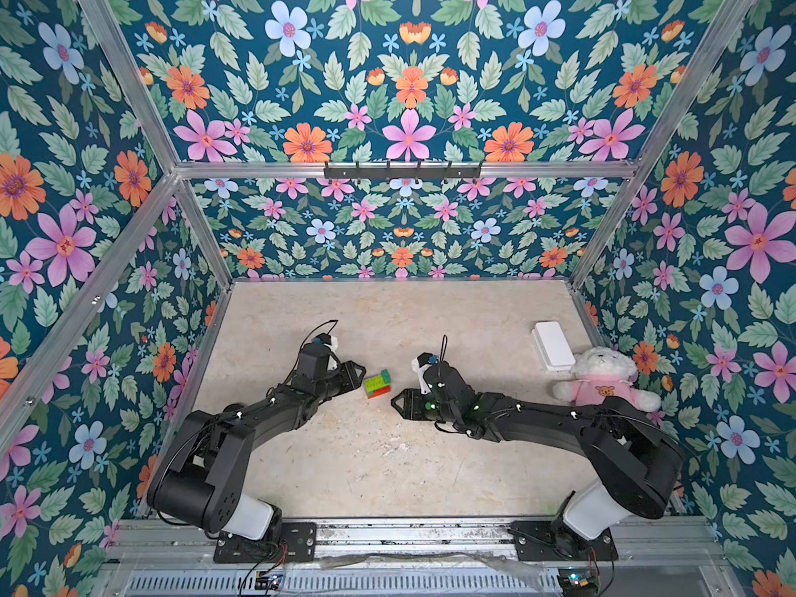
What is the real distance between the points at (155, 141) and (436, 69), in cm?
66.9
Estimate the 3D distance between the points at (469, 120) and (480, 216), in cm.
29.1
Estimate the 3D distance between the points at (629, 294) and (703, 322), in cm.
22.7
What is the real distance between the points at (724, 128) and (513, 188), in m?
0.428
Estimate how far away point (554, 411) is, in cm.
55.0
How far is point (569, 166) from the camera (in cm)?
96.2
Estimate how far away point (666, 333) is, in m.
0.895
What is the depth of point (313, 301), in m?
1.167
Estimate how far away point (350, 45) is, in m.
0.743
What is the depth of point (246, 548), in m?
0.693
